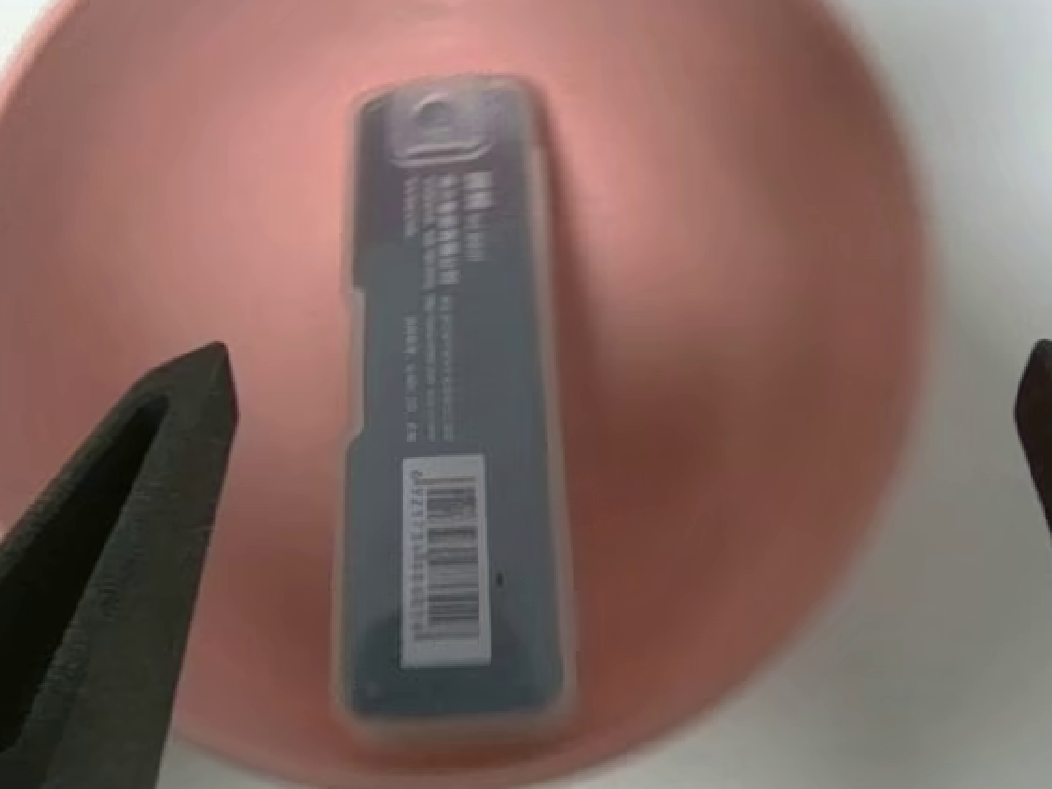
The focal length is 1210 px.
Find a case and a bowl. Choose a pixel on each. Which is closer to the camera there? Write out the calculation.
Case: at (450, 401), depth ≈ 19.9 cm
Bowl: at (715, 316), depth ≈ 23.8 cm
Comparison: 19.9 < 23.8
Answer: case
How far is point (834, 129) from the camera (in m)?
0.197
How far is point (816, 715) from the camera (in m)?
0.247
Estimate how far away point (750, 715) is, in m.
0.248
